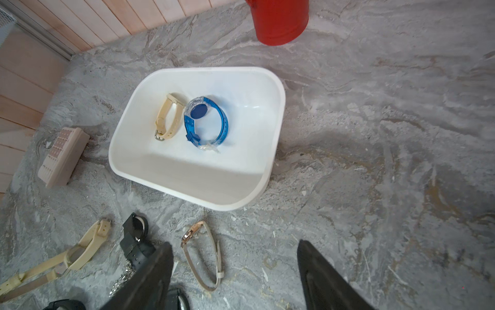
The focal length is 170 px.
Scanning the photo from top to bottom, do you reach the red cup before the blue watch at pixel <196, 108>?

Yes.

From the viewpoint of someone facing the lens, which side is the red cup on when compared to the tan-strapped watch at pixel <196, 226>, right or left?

Left.

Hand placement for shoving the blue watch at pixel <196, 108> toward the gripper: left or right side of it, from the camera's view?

Left.

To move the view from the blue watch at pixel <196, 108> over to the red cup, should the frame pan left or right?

Right.

